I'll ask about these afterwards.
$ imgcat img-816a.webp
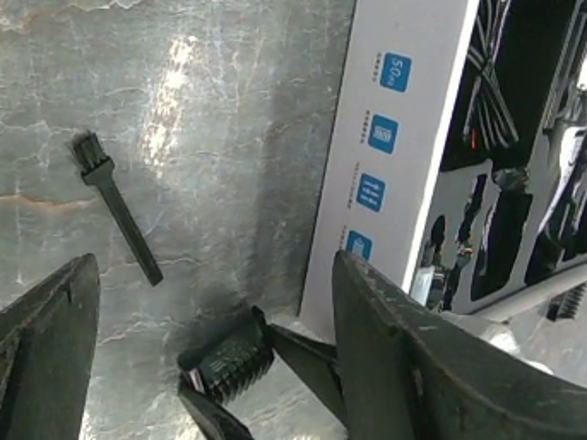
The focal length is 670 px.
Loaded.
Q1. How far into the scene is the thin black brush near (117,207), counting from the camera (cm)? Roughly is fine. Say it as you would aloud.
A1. Twenty-six centimetres

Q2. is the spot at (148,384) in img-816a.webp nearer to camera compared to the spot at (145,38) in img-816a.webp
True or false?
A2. False

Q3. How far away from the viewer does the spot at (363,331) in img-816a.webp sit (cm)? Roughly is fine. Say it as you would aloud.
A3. Twelve centimetres

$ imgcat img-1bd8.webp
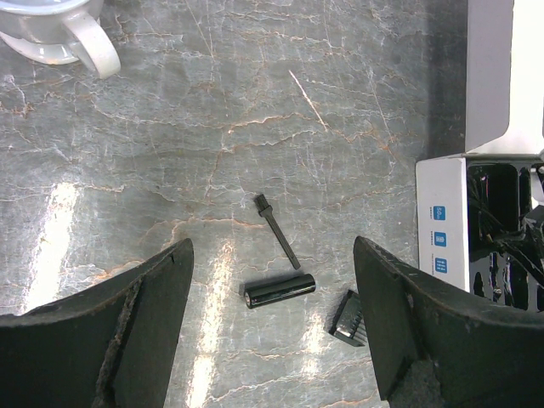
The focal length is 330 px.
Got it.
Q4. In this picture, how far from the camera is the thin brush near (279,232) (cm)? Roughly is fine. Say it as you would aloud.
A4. Thirty-one centimetres

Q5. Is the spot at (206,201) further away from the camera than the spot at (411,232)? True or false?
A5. False

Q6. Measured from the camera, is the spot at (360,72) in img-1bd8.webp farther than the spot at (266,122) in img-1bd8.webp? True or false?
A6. True

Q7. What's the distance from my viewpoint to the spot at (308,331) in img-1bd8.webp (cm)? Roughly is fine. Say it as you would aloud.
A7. Thirty-three centimetres

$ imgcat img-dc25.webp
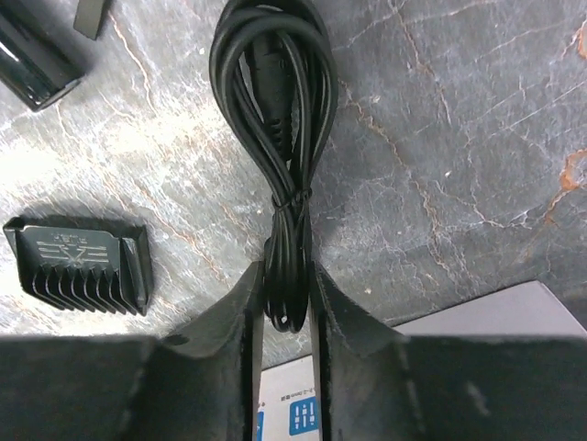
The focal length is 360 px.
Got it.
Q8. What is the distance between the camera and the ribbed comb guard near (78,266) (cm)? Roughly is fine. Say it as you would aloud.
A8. Fourteen centimetres

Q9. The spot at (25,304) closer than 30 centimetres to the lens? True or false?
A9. True

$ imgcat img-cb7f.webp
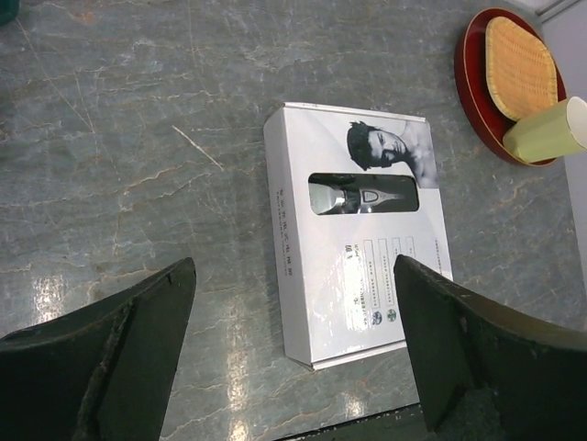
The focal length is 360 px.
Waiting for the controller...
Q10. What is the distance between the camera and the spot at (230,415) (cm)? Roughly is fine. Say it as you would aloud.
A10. Thirty-six centimetres

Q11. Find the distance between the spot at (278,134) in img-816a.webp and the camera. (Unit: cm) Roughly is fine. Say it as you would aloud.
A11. Thirty-one centimetres

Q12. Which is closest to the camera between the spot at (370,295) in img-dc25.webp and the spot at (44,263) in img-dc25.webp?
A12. The spot at (44,263) in img-dc25.webp

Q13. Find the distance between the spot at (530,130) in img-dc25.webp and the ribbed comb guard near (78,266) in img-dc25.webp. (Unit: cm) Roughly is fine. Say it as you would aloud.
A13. Seventeen centimetres

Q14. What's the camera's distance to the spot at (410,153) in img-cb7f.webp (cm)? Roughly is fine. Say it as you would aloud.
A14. Forty-four centimetres

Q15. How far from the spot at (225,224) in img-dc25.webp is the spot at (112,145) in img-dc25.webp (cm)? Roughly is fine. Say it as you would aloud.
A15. Five centimetres

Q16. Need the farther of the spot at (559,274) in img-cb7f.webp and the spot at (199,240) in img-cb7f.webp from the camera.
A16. The spot at (559,274) in img-cb7f.webp

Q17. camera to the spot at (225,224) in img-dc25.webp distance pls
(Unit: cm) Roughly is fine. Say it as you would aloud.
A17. Fourteen centimetres

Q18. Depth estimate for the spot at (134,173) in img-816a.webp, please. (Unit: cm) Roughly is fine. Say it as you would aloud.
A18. Twenty-six centimetres

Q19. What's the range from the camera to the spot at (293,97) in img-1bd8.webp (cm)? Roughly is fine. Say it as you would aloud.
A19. Thirty-two centimetres

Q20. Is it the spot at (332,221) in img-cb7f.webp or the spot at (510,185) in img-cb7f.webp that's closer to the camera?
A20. The spot at (332,221) in img-cb7f.webp

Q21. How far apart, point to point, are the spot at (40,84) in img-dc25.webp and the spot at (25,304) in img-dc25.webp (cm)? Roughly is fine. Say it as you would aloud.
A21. Twelve centimetres

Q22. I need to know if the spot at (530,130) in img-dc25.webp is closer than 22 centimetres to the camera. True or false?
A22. True

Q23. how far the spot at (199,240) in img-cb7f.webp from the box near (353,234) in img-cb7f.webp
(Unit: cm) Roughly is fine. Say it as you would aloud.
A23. Sixteen centimetres

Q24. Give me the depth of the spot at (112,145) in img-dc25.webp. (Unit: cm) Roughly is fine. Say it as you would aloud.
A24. Twelve centimetres

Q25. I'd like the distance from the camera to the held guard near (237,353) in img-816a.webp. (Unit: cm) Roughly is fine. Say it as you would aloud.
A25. Thirty-four centimetres

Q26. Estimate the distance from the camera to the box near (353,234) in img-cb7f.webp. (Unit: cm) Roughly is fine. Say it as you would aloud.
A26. Thirty-nine centimetres

